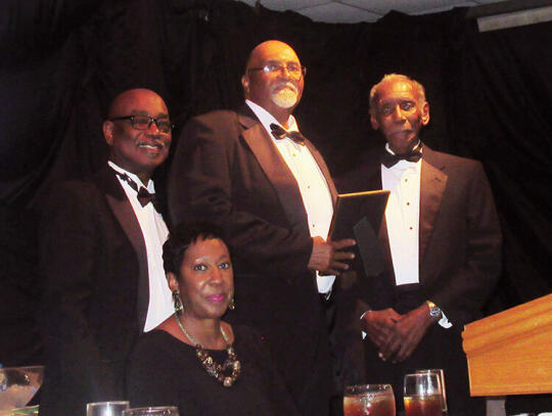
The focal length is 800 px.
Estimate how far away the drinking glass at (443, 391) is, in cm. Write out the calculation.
Opposite edges: (419, 370), (447, 413)
True span: about 11.3 cm
Span in pixels = sqrt((447 - 419)^2 + (413 - 370)^2) = 51 px
Depth = focal length * true span / span in pixels = 800 * 11.3 / 51 = 177.3 cm
